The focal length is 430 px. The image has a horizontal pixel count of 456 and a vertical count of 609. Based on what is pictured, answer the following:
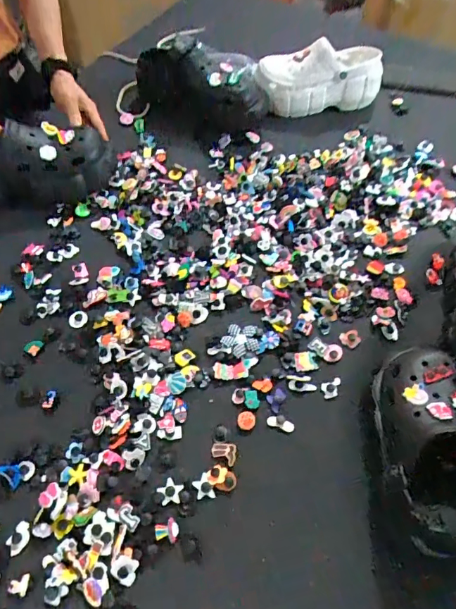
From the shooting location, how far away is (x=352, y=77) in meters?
0.84

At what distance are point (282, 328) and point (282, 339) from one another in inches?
0.62

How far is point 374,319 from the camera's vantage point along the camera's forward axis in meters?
0.60

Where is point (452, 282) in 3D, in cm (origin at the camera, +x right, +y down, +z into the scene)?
(33.2, -3.3, 63.7)

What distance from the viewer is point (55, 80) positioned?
760mm

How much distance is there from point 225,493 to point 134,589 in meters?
0.13

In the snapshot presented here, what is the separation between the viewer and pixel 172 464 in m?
0.51

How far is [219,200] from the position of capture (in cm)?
73.8

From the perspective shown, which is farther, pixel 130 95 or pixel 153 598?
pixel 130 95

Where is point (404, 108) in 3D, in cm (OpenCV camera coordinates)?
(36.6, -40.6, 89.7)

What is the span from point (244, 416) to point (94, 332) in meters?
0.24

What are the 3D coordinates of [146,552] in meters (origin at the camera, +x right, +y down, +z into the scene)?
(-0.087, 0.265, 0.462)

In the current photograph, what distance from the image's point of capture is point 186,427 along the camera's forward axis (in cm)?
53.6

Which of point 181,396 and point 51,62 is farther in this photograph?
point 51,62

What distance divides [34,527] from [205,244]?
439 mm

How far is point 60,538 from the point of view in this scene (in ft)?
1.53

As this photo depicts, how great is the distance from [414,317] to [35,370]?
522 mm

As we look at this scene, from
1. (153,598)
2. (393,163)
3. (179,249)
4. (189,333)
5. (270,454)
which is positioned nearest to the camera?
(153,598)

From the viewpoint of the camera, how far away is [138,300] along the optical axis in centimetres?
63.1

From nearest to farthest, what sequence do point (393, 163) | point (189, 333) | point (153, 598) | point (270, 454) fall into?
point (153, 598) → point (270, 454) → point (189, 333) → point (393, 163)

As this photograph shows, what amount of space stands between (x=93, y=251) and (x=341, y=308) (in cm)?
38.8

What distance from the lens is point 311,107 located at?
864 mm

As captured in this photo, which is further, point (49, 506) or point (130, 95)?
point (130, 95)
